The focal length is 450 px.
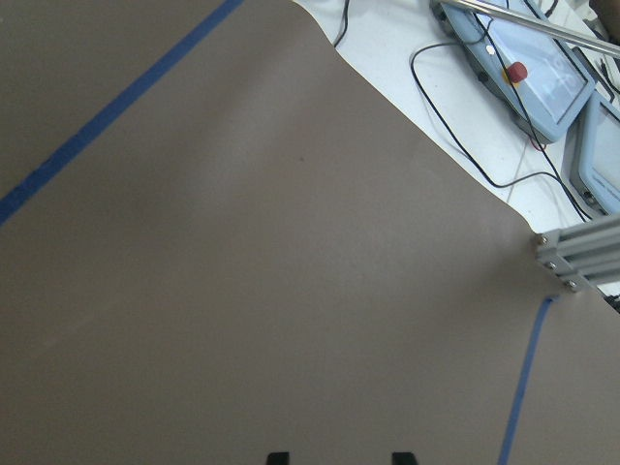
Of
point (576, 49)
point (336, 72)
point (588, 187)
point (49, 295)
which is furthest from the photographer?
point (576, 49)

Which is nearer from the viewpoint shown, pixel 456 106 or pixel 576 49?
pixel 456 106

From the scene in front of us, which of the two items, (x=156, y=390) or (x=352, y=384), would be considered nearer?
(x=156, y=390)

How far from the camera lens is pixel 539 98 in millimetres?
688

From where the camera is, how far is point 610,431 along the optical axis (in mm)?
437

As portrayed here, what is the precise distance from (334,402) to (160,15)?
0.302 metres

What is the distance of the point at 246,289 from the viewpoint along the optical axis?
0.301 m

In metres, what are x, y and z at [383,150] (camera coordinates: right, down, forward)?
(0.064, -0.074, 0.397)

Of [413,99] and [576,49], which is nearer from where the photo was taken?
[413,99]

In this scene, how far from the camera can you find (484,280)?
411 mm

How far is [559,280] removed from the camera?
1.507 feet

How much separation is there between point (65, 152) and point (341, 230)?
7.67 inches

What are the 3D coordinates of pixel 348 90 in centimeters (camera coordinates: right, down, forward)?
(3.3, -12.7, 39.6)

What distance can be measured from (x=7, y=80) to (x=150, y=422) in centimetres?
21.7

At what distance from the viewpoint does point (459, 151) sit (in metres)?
0.610

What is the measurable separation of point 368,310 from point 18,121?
26.0 cm

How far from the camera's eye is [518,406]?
388mm

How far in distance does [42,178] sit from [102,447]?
153 millimetres

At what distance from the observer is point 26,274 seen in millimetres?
243

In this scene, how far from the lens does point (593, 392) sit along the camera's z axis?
1.445 ft

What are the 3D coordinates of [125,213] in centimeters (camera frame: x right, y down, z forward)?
(-11.4, -1.3, 27.7)

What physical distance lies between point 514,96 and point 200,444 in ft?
2.054

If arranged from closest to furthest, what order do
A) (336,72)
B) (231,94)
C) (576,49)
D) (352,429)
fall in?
(352,429)
(231,94)
(336,72)
(576,49)
